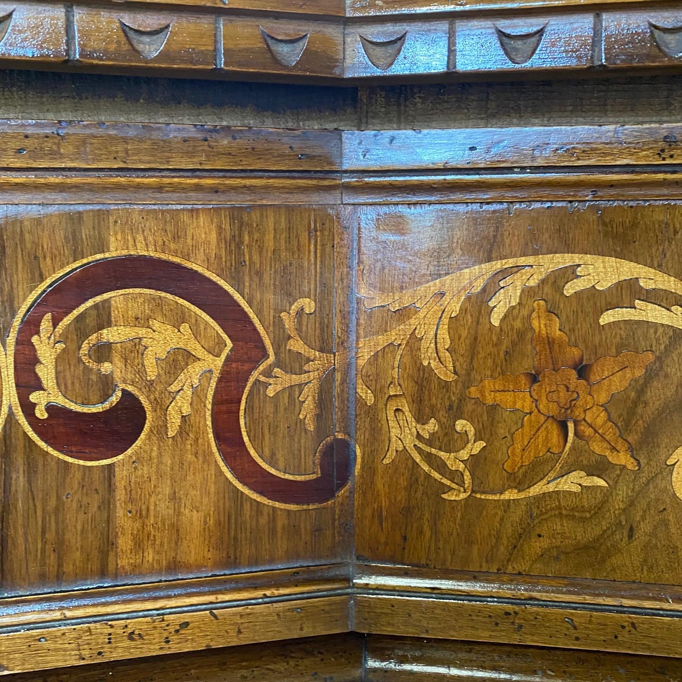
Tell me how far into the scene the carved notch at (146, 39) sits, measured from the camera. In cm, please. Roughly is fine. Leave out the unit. 47
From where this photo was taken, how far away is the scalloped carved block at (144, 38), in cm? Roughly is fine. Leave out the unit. 47
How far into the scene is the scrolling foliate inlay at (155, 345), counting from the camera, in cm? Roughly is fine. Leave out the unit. 50
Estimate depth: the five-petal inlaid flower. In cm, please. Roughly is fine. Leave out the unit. 50
